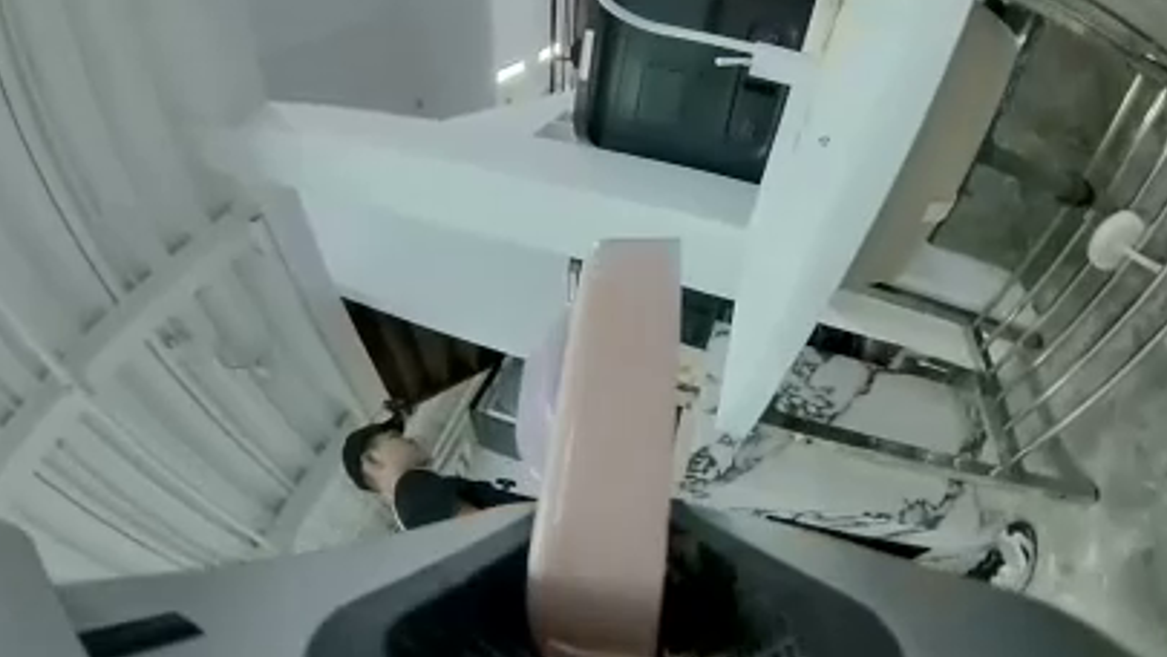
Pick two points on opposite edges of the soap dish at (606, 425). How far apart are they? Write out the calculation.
Actual span ≈ 2.7 cm
Edges: (547, 452), (673, 462)
Apparent span = sqrt((673 - 547)^2 + (462 - 452)^2) = 126 px
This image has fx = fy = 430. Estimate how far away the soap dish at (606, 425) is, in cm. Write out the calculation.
Depth = focal length * actual span / apparent span = 430 * 2.7 / 126 = 9.2 cm
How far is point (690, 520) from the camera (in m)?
0.086
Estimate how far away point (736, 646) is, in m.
0.075
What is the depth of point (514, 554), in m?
0.081
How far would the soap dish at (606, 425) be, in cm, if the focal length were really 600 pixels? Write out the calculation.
Depth = focal length * actual span / apparent span = 600 * 2.7 / 126 = 12.9 cm
